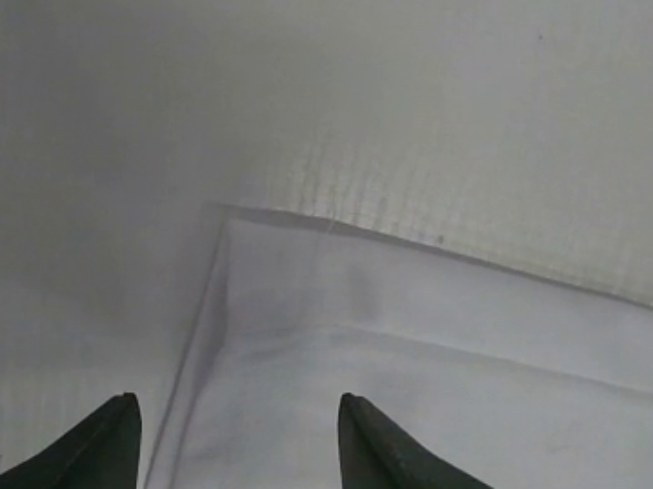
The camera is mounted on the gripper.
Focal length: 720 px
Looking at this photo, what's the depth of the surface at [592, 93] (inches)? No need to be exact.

Approx. 7 in.

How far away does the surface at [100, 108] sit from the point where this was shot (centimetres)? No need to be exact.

Approx. 15 cm.

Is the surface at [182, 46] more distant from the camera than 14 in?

No.

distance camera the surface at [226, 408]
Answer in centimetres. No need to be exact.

Approx. 17 cm.

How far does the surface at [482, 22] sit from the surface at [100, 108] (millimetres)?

Approx. 84 mm.

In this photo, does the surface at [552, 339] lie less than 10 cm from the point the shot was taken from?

No.

